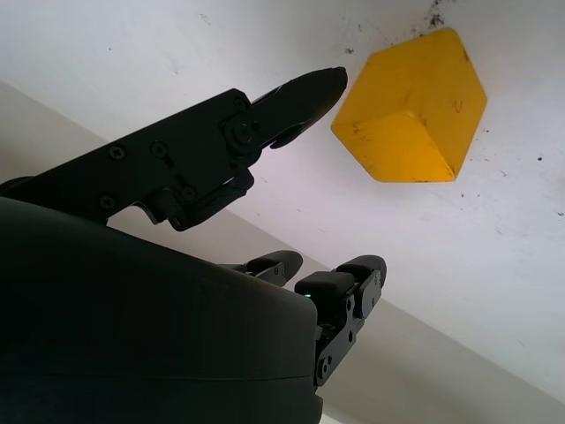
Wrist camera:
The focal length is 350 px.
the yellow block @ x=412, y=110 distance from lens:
135 mm
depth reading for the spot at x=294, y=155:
332 mm
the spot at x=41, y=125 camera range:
724 mm
